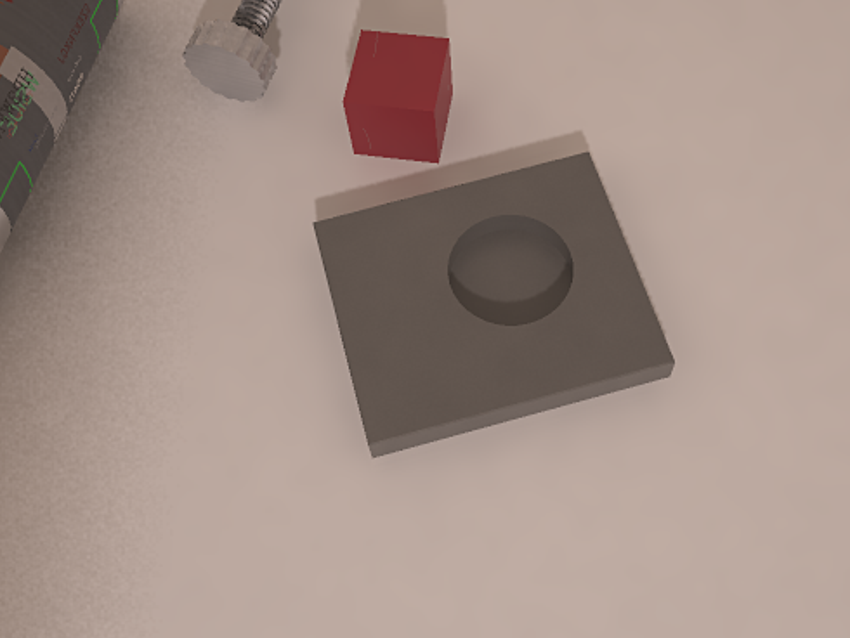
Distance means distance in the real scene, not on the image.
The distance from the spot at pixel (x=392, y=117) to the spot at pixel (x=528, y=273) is 0.06 m.
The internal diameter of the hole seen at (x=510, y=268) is 0.04 m.
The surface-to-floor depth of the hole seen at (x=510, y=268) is 0.01 m.
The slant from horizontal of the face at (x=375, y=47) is 0°.
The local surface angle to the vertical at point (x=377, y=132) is 0°.
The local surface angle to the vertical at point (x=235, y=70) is 0°.
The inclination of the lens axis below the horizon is 65°.
